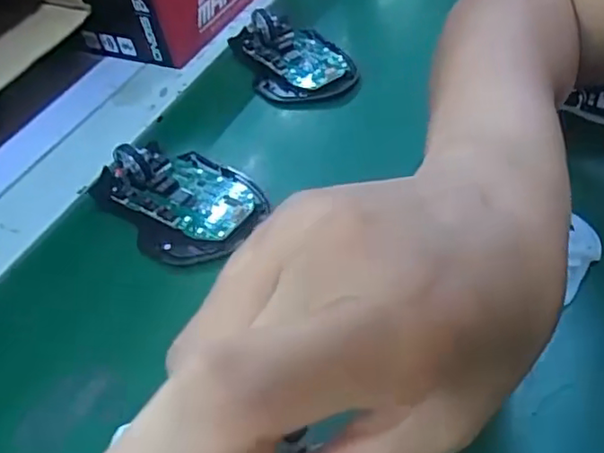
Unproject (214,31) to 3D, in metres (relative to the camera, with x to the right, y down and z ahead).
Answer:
(-0.072, -0.163, 0.513)

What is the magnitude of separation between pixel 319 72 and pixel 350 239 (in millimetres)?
337

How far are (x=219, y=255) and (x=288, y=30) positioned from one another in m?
0.225

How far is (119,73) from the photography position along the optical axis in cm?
48.7

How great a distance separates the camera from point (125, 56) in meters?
0.505

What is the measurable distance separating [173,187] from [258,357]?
289 mm

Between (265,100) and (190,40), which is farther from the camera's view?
(190,40)

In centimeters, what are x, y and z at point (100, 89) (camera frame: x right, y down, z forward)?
(-15.3, -10.5, 47.4)

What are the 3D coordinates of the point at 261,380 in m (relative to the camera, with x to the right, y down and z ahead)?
(-0.006, 0.025, 0.099)

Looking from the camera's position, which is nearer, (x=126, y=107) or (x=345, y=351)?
(x=345, y=351)

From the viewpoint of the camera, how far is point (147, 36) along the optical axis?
1.560 ft

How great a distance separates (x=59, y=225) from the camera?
37.4cm

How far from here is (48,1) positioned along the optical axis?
1.563ft

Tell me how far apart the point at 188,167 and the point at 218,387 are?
31.0 cm

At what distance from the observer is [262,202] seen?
1.197 feet

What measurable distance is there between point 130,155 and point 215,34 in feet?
0.596

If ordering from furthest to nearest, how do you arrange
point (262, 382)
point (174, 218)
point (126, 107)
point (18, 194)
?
point (126, 107) → point (18, 194) → point (174, 218) → point (262, 382)

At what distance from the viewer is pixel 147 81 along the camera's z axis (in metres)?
0.479

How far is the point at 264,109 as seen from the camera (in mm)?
440

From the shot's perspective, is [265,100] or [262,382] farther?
[265,100]

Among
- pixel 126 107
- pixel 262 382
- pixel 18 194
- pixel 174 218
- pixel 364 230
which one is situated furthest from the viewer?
pixel 126 107

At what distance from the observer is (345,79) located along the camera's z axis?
439 millimetres

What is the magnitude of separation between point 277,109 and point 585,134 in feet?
0.686
